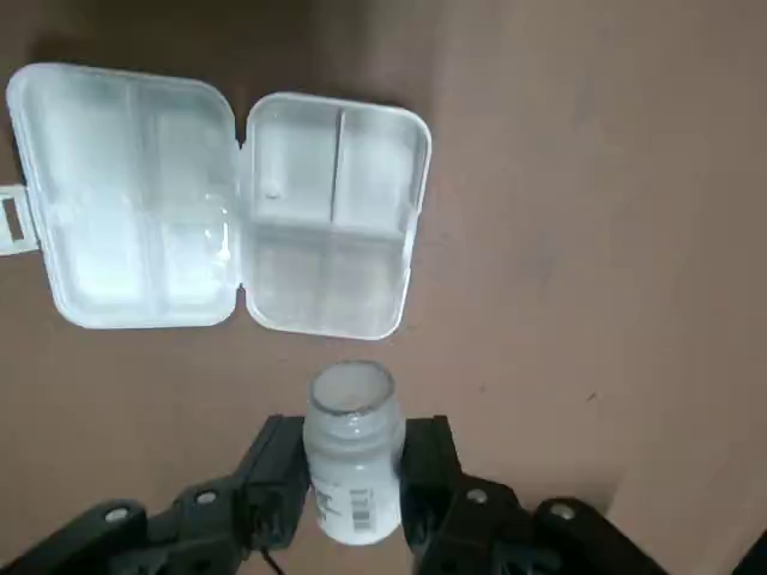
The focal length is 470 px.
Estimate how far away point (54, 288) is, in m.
0.195
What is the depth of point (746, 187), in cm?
24.4
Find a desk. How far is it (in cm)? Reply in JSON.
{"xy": [575, 240], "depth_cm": 24.7}
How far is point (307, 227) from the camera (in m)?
0.208
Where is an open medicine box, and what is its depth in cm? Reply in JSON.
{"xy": [324, 216], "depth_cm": 20.6}
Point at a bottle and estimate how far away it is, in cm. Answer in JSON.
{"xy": [349, 405], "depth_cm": 11.5}
